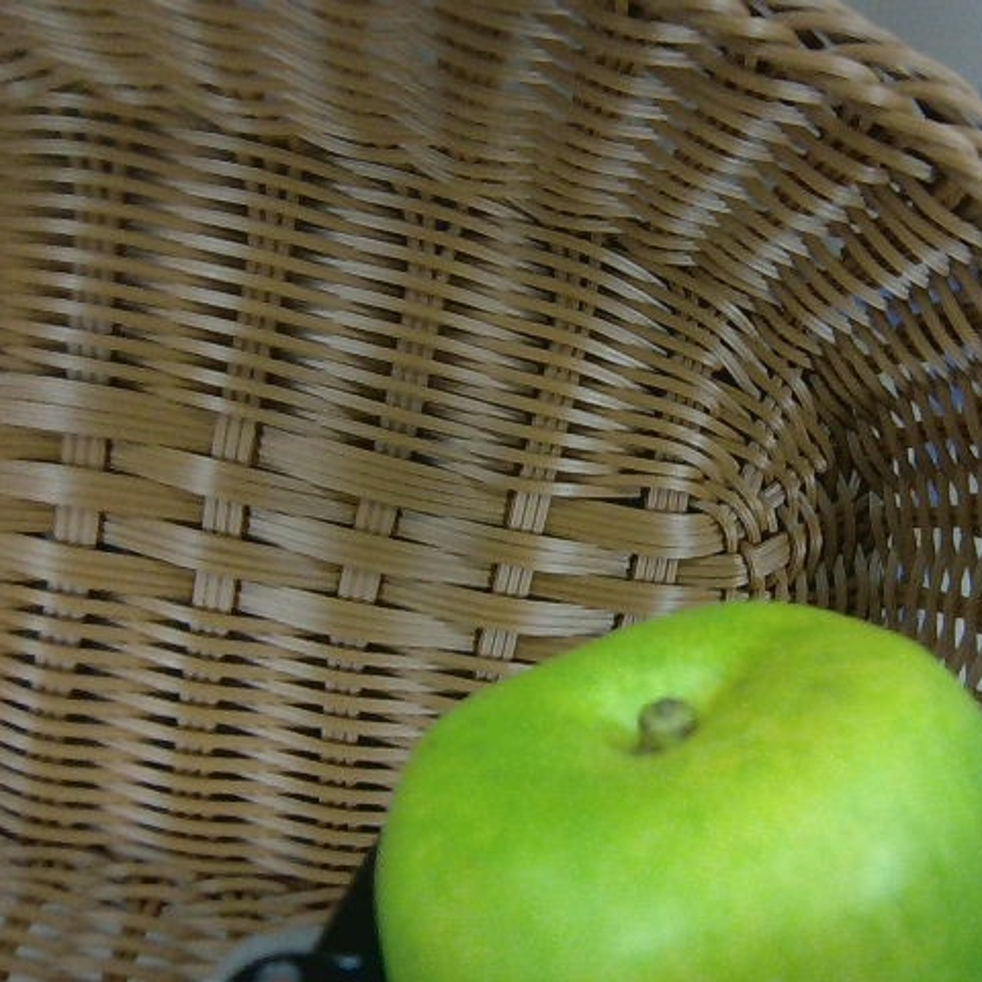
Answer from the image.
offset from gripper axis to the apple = 0.2 inches right, 1.0 inches up
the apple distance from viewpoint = 4.7 inches
